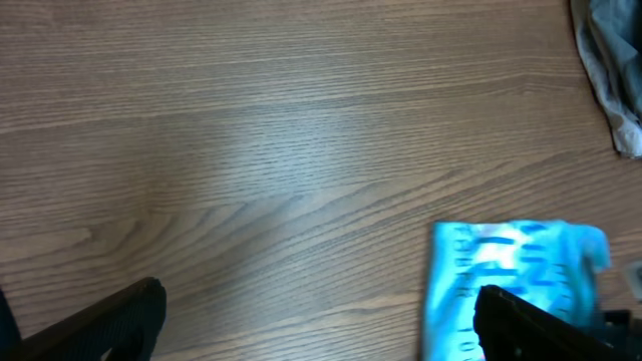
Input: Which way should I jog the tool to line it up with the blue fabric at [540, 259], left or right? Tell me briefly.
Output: To reach the blue fabric at [540, 259], the hand has to go right.
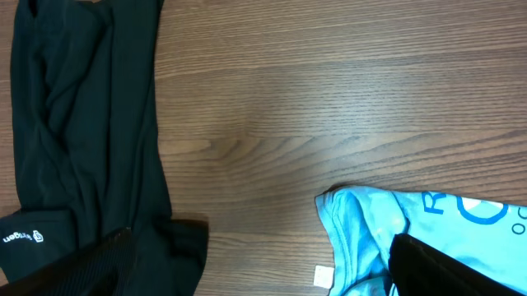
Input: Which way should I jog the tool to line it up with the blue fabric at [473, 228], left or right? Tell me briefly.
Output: To reach the blue fabric at [473, 228], the hand has to go right.
